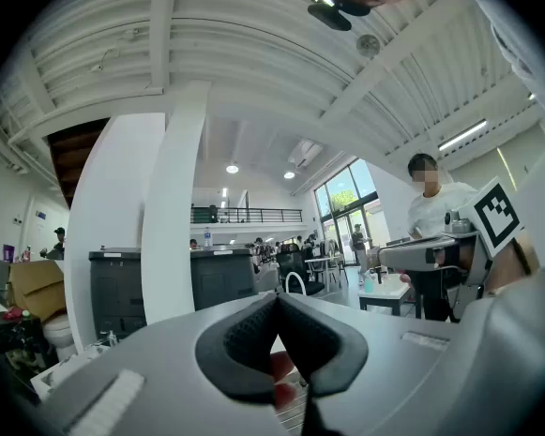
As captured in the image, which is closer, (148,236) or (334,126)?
(148,236)

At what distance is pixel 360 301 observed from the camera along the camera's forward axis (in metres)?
1.070

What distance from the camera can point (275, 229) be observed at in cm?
670.6

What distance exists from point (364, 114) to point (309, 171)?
5.080 meters

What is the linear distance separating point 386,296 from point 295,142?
19.492ft

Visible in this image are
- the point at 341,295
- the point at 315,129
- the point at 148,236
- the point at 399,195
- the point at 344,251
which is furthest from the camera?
the point at 344,251

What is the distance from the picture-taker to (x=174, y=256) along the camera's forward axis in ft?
2.000

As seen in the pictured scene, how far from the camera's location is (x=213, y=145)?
5276mm

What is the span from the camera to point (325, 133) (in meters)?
1.657

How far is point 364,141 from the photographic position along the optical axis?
2.059 meters

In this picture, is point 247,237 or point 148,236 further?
point 247,237

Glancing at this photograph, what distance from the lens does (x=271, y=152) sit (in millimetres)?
5890

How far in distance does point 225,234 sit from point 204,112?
5403 millimetres

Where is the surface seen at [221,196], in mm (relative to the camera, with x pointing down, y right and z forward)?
(-1017, -2368, 6438)

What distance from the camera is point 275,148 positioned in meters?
5.702

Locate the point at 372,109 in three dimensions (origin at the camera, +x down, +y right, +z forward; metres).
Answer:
(-1.583, 1.409, 1.476)

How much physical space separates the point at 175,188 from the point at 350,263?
6.423m

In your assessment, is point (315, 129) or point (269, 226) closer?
point (315, 129)

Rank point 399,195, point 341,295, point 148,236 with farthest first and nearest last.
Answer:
point 399,195
point 341,295
point 148,236

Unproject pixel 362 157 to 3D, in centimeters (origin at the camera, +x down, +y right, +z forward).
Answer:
(-109.2, 159.4, 216.8)

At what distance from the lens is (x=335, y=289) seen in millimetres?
2953

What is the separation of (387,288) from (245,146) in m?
6.178

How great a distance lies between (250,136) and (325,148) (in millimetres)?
3190
